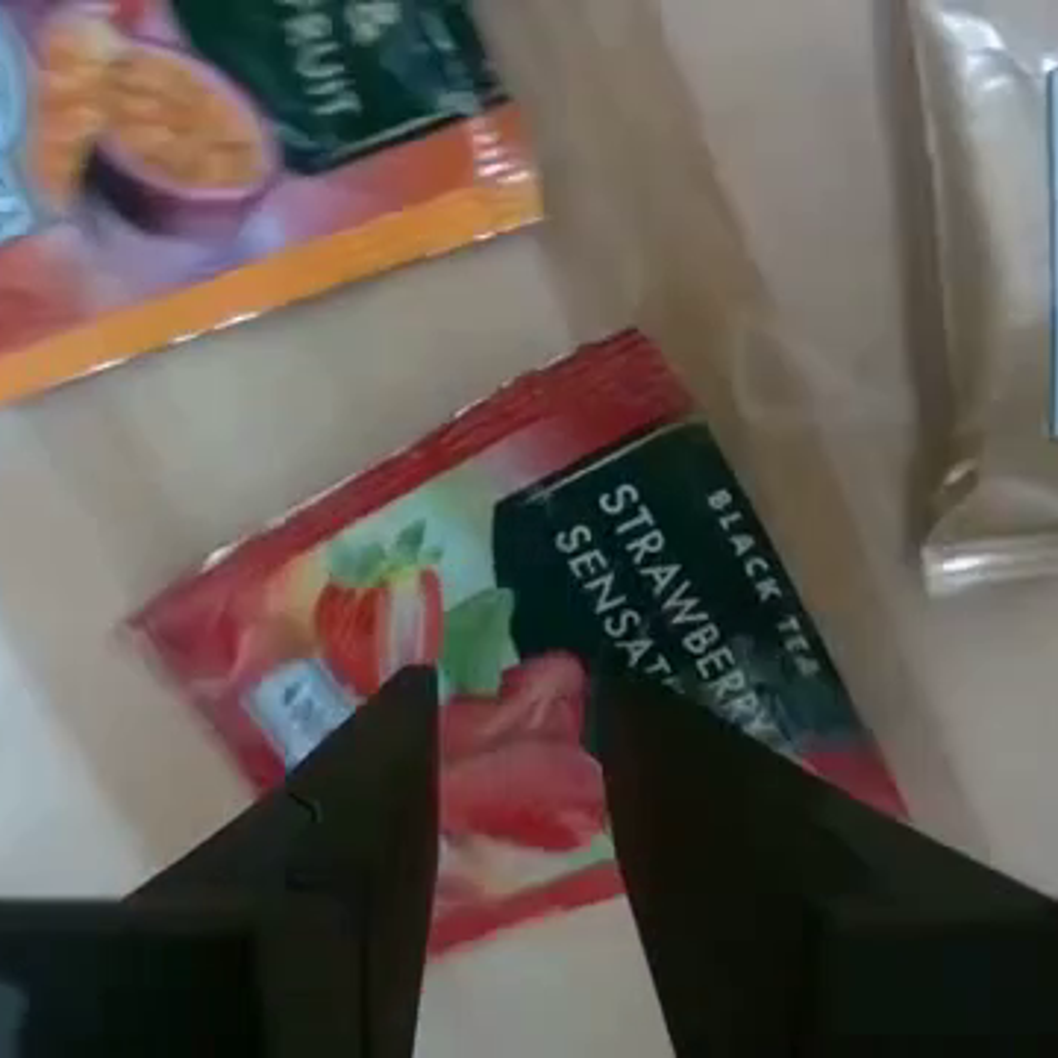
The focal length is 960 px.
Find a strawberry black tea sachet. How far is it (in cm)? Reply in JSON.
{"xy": [548, 548], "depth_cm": 10.5}
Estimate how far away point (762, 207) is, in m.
0.094
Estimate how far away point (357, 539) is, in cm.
10.9
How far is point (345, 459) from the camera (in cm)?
11.2
